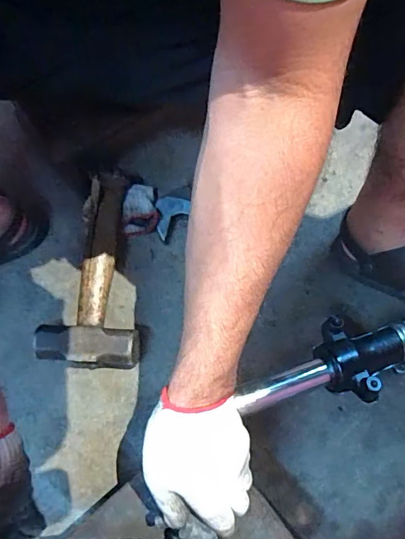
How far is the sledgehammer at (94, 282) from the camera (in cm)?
58.7
